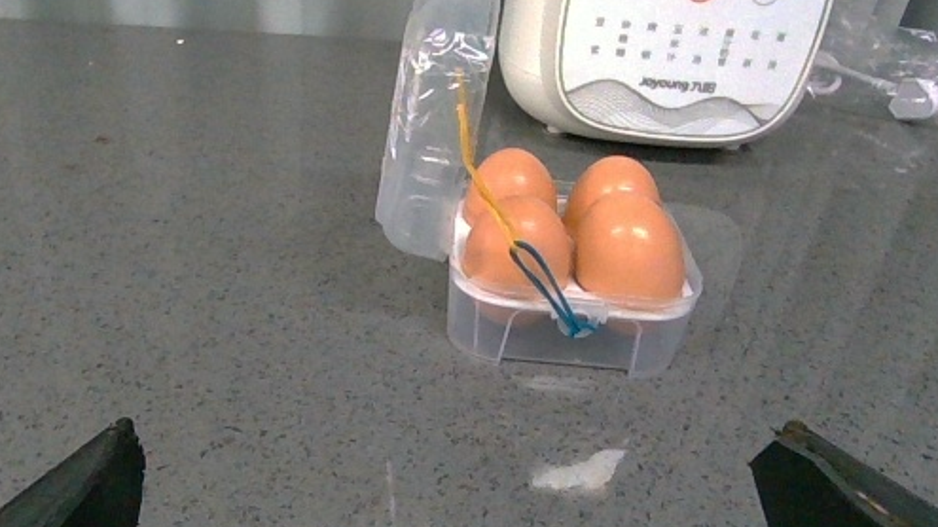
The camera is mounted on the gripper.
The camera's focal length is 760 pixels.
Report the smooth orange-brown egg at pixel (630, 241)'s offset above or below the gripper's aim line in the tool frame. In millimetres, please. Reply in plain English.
The gripper's vertical error to the smooth orange-brown egg at pixel (630, 241), expressed in its own frame, is 57 millimetres down.

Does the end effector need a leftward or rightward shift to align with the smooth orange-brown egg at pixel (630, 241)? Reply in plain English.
The lateral correction needed for the smooth orange-brown egg at pixel (630, 241) is to the right.

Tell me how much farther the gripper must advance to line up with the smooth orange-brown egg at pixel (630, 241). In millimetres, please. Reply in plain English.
Depth-wise, along the approach, the smooth orange-brown egg at pixel (630, 241) lies in front of the fingers by 178 millimetres.

